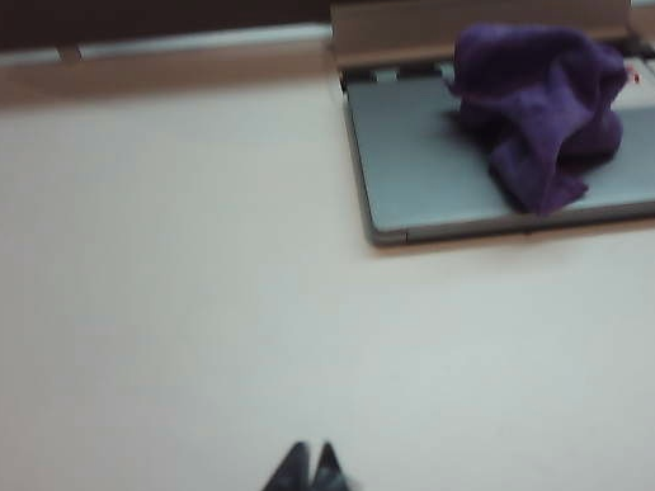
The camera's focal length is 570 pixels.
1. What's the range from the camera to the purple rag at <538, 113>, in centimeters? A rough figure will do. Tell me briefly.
42cm from the camera.
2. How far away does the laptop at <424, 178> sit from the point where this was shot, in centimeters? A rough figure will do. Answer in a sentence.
Its depth is about 49cm.
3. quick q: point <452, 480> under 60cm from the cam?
Yes.
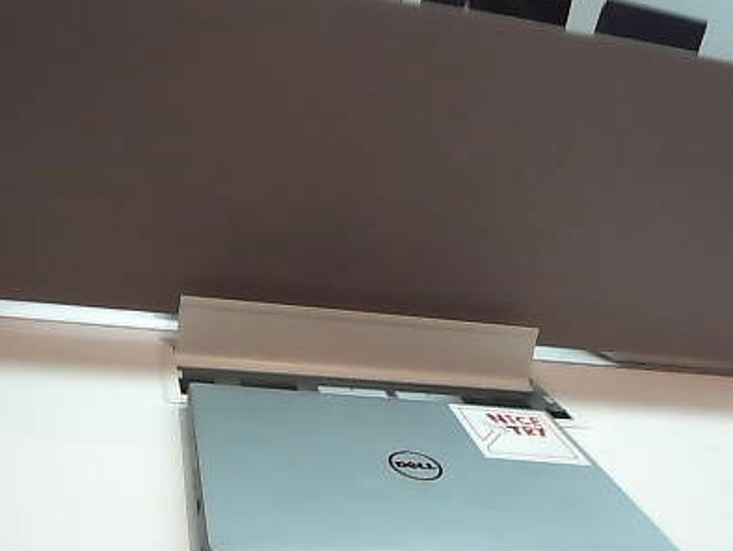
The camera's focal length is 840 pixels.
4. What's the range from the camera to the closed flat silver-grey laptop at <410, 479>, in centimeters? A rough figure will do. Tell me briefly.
60cm from the camera.
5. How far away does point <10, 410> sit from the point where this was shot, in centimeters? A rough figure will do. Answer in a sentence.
Its depth is about 62cm.
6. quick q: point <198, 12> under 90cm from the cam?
Yes.
